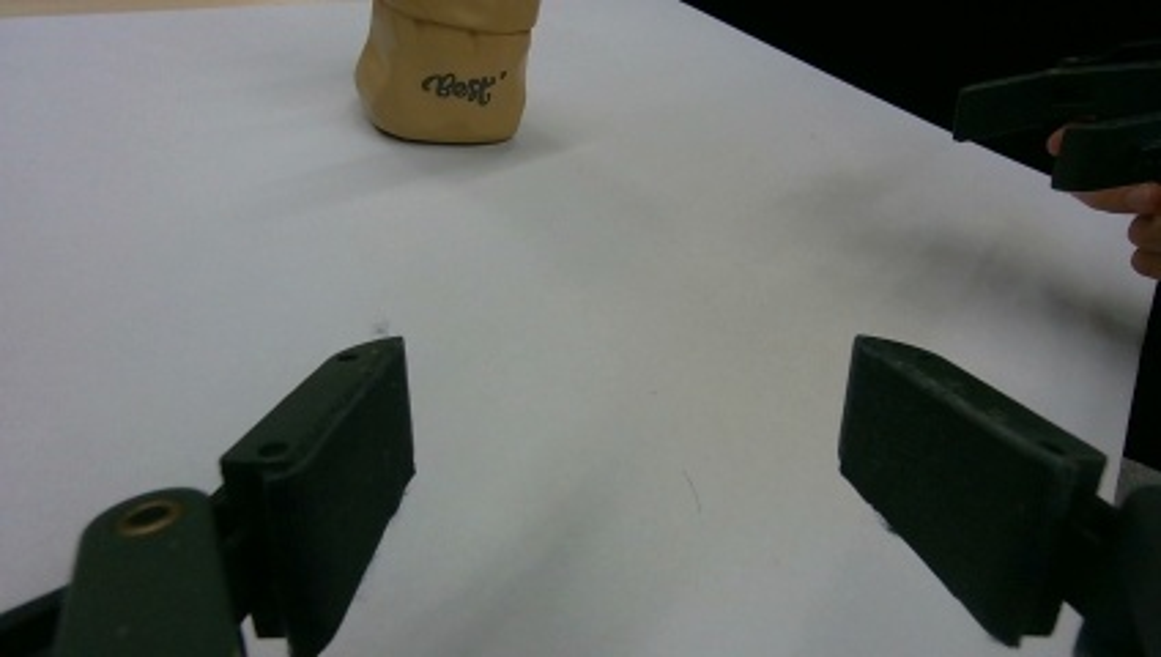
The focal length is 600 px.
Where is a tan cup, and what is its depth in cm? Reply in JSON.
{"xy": [442, 67], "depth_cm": 26.6}
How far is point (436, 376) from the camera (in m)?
0.192
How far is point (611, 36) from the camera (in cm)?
48.6
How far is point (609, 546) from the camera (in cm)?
16.3
